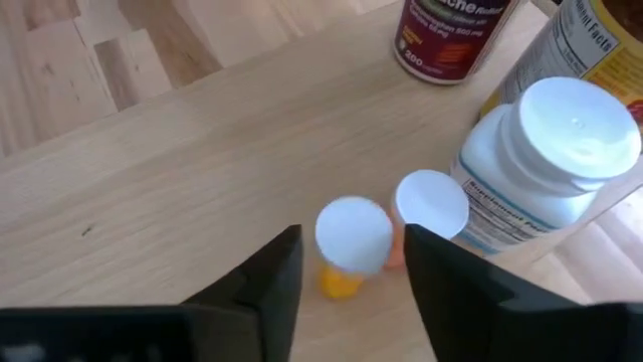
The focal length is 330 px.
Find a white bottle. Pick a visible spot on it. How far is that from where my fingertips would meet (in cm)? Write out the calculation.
Where the fingertips would meet: at (359, 237), depth ≈ 10.9 cm
White bottle: at (543, 162), depth ≈ 10.0 cm
Forward = object depth − fingertip depth = 10.0 − 10.9 = -0.9 cm
Right of the fingertips ≈ 5.6 cm
Down from the fingertips ≈ -2.5 cm
Distance = √(forward² + right² + down²) = √((-0.9)² + 5.6² + (-2.5)²) = 6.2 cm
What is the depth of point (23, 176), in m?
0.172
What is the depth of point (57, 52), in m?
0.258
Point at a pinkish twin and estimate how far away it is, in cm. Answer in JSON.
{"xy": [427, 210], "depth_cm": 11.1}
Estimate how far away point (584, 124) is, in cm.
10.2
